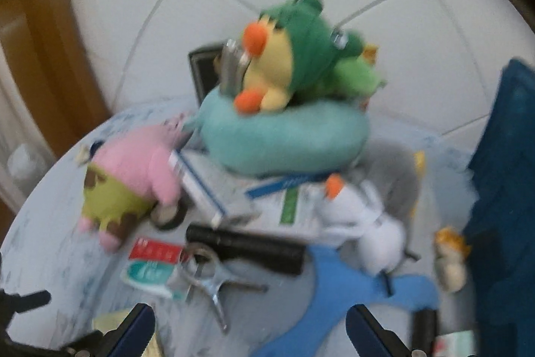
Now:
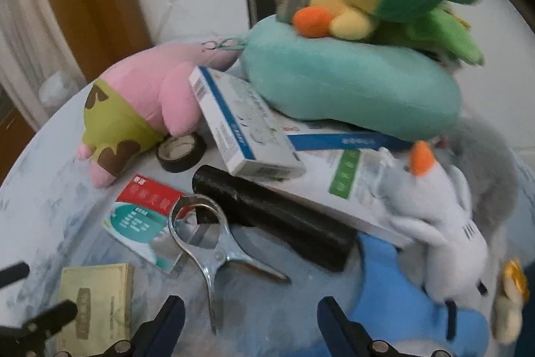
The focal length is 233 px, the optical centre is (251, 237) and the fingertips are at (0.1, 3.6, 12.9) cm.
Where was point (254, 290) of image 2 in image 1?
[245, 300]
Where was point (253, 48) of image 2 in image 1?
[209, 128]
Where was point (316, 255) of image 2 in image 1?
[282, 267]
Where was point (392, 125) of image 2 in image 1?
[316, 165]
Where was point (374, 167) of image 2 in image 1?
[310, 196]
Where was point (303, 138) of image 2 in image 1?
[256, 189]
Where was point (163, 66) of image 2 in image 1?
[145, 151]
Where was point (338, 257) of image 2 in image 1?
[296, 264]
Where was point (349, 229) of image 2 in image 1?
[299, 245]
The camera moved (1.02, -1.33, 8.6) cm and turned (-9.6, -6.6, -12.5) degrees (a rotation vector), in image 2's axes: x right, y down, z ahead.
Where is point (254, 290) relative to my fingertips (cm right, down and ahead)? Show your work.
Same point in image 1: (245, 300)
Lens distortion: small
With the camera's turn undone = (245, 300) rotated by (9.6, 6.6, 12.5) degrees = (263, 260)
Parallax in y = 260 - 290 = -30 px
Pixels from centre = 260 - 237 = 23 px
Depth = (focal length * move down - pixels from centre * move ahead) / parallax = (233 * (-1.33) - 23 * 8.6) / (-30) = (-309.89 - 197.8) / (-30) = -507.69 / (-30) = 16.9 cm
Right of the camera = (x - centre x) * depth / focal length = (254 - 251) * 16.9 / 233 = 0.2 cm
Down from the camera = (y - centre y) * depth / focal length = (290 - 237) * 16.9 / 233 = 3.8 cm
Offset = (right, down, depth) - fingertips = (0.2, 3.8, 16.9) - (0.1, 3.6, 12.9) = (0.1, 0.2, 4.0) cm
If I closed now, would that point be between the fingertips? no
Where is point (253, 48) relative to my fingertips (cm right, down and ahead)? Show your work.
Same point in image 1: (209, 128)
Lens distortion: too large to triangulate
Depth ≈ 17.1 cm
Right of the camera ≈ 0.2 cm
Down from the camera ≈ -18.5 cm
Offset = (right, down, depth) - fingertips = (0.2, -18.5, 17.1) - (0.1, 3.6, 12.9) = (0.1, -22.1, 4.2) cm
If I closed now, would that point be between the fingertips? no
